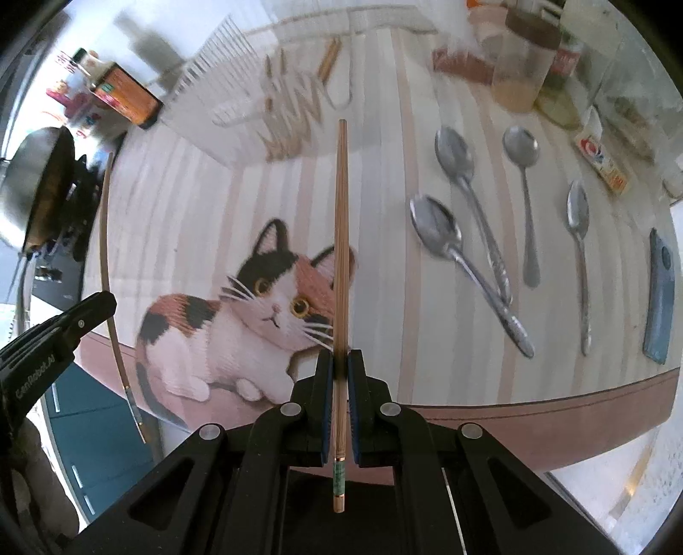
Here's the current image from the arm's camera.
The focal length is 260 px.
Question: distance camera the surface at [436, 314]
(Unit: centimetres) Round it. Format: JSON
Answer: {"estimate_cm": 19}

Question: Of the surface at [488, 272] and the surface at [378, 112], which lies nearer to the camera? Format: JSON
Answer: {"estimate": "surface at [488, 272]"}

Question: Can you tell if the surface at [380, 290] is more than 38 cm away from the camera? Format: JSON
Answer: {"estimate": false}

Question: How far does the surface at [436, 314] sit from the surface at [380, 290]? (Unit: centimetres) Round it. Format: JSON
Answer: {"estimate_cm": 5}

